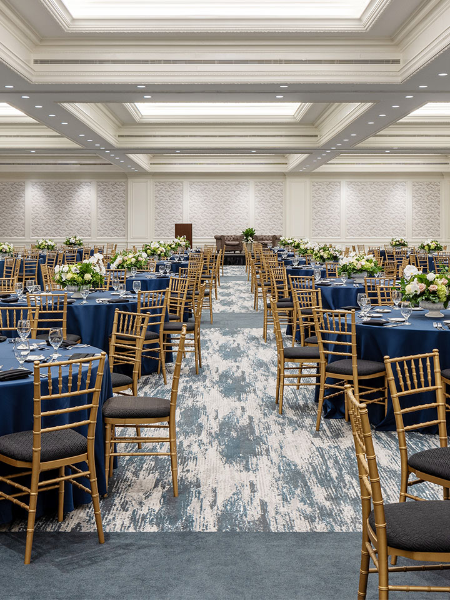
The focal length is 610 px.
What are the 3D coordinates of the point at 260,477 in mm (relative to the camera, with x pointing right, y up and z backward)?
(224, -1123, -3848)

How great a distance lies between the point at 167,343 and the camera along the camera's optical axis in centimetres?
709

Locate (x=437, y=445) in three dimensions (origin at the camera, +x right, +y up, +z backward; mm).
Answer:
(1531, -1053, -4379)

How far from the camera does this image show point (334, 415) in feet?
16.8

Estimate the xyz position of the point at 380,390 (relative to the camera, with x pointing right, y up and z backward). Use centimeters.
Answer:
(126, -73, -489)

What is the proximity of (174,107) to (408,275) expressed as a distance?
10.5 meters

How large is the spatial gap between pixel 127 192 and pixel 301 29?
14053 mm

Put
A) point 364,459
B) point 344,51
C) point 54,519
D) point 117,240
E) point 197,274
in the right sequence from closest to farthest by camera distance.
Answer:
point 364,459
point 54,519
point 344,51
point 197,274
point 117,240

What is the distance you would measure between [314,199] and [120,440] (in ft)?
61.0

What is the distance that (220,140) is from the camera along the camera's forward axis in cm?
1574

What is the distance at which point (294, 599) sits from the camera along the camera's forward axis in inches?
98.2

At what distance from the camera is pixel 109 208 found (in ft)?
70.5

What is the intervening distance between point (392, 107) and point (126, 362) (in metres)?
7.72

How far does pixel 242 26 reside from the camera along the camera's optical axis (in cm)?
787

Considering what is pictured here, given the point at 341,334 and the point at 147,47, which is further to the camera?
the point at 147,47

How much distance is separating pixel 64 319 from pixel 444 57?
5427 millimetres

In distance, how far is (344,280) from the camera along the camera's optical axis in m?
8.55

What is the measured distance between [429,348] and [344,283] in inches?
148

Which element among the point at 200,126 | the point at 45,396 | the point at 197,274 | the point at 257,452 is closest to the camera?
the point at 45,396

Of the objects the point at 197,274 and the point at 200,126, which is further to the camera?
the point at 200,126

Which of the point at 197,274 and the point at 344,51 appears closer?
the point at 344,51

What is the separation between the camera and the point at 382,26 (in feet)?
25.5

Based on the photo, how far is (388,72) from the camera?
8523 mm
